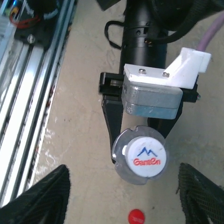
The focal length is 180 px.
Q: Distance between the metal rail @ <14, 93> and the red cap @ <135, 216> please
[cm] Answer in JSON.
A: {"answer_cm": 33}
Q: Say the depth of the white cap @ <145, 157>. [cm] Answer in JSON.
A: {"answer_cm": 14}
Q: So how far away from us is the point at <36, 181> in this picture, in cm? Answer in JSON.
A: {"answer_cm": 33}
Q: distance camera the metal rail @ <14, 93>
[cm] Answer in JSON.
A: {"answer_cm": 36}
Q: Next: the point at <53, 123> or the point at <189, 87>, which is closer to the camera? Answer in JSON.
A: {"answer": "point at <189, 87>"}
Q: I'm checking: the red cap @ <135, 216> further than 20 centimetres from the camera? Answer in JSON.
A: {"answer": true}
